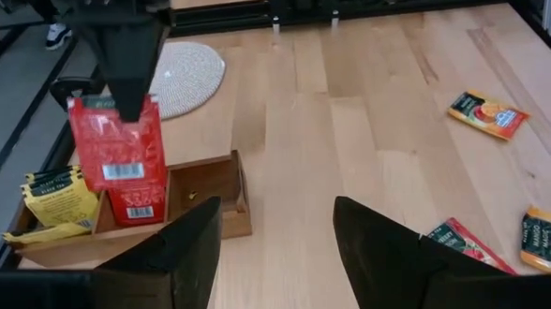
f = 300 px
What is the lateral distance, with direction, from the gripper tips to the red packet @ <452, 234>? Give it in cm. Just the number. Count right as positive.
18.9
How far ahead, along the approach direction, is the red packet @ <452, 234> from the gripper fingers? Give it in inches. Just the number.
6.4
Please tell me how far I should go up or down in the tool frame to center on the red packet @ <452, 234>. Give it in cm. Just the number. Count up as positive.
-12.3
